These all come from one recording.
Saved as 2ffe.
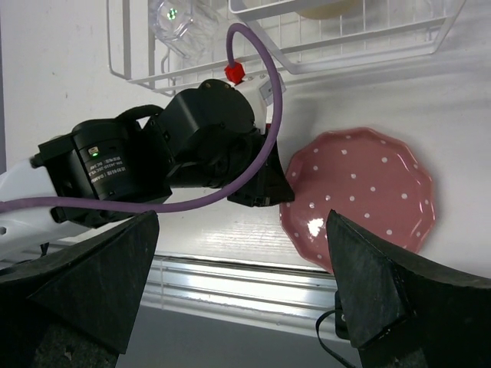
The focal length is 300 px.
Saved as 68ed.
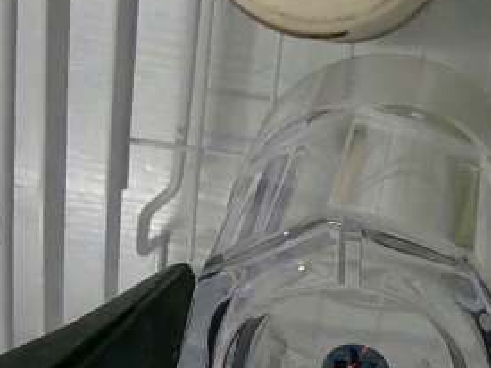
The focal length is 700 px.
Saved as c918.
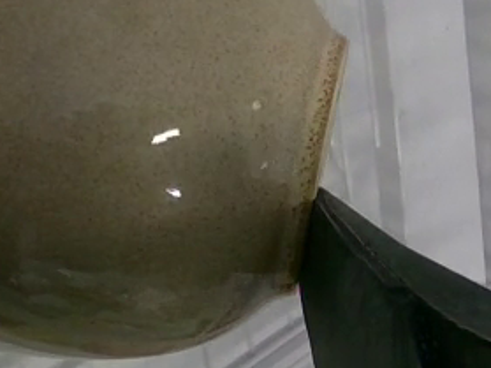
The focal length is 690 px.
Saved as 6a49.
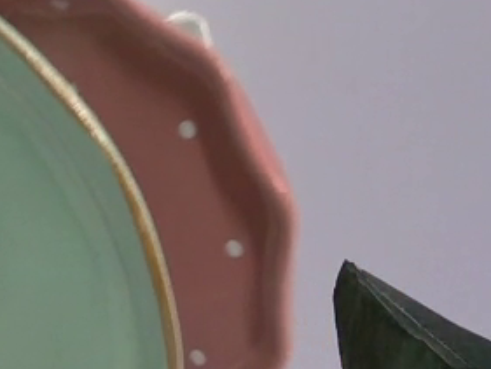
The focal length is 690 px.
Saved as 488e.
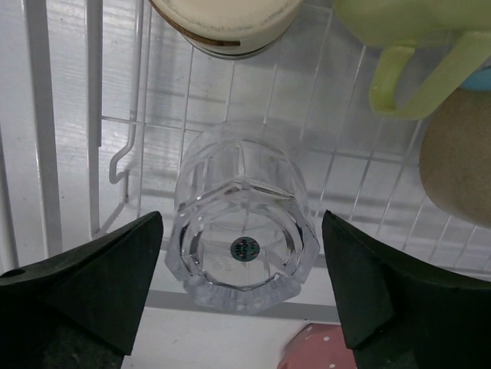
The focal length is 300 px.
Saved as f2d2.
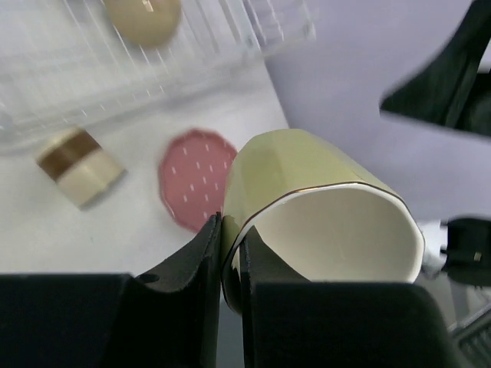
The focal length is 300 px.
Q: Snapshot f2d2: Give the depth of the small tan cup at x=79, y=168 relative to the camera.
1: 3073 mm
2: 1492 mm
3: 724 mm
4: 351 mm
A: 4
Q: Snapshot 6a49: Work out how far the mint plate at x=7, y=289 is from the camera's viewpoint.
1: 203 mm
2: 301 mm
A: 1
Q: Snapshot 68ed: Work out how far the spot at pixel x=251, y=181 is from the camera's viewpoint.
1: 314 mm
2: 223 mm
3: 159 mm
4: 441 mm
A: 3
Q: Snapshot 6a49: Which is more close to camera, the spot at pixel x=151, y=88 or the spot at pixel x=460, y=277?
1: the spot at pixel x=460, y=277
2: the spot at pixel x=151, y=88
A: 2
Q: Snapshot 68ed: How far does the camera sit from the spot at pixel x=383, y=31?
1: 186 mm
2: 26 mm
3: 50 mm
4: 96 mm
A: 1
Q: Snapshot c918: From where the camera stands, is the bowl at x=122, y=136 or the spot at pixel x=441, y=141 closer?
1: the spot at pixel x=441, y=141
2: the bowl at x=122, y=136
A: 2
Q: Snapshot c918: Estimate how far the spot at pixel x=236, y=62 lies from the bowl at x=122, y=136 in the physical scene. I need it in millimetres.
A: 24 mm
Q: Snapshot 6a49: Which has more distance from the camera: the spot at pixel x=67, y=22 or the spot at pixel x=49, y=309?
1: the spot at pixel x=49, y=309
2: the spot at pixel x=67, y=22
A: 2
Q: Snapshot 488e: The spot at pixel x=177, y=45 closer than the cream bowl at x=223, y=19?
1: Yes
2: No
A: 2
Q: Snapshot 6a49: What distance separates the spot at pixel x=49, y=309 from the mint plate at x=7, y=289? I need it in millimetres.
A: 17 mm
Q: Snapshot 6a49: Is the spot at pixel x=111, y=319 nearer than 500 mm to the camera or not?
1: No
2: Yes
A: 2
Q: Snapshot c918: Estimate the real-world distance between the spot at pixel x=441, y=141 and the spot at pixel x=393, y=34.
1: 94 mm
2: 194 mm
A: 1
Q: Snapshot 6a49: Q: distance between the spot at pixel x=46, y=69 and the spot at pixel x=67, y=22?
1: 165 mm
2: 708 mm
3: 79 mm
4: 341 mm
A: 3
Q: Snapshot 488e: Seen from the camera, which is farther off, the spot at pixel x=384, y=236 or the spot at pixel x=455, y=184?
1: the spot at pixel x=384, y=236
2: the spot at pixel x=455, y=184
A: 1
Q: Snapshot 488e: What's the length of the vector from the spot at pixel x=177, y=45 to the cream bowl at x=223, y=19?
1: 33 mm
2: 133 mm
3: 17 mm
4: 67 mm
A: 2
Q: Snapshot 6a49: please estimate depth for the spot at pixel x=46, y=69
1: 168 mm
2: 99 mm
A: 1
